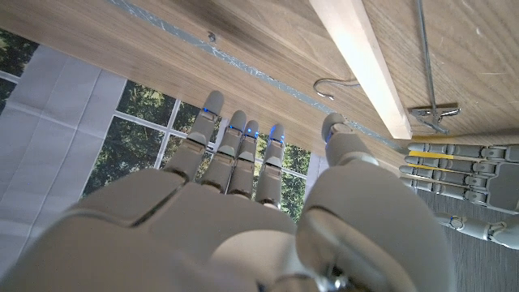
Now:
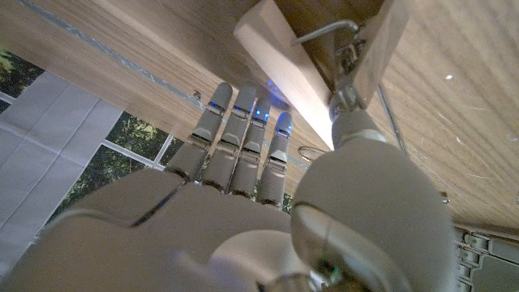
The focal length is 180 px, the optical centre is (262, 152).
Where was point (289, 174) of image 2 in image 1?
[302, 121]
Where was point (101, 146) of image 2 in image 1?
[114, 117]
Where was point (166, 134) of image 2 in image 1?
[174, 99]
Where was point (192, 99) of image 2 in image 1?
[205, 44]
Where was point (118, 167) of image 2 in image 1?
[135, 136]
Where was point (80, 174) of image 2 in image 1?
[101, 146]
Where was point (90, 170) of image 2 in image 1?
[109, 142]
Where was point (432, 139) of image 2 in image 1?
[452, 36]
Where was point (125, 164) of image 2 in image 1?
[140, 132]
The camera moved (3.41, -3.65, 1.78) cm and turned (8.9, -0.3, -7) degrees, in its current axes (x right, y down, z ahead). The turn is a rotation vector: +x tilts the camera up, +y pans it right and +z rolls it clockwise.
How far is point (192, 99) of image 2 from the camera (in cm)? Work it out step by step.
Match in image 1: (205, 44)
Lens distortion: small, but non-square pixels can throw off triangulation
Estimated depth ≈ 24.7 cm
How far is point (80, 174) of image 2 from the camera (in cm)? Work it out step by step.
Match in image 1: (101, 146)
Lens distortion: small
With the camera's turn undone = (101, 146) rotated by (-8.9, 0.3, 7) degrees = (103, 154)
Disparity in x = 103 - 80 = 23 px
Pixels from centre = 103 - 262 = -159 px
Depth = (focal length × move right - pixels from centre × move ahead) / disparity = (180 × 3.41 - (-159) × 1.78) / 23 = (613.8 - (-283.02)) / 23 = 896.82 / 23 = 39.0 cm
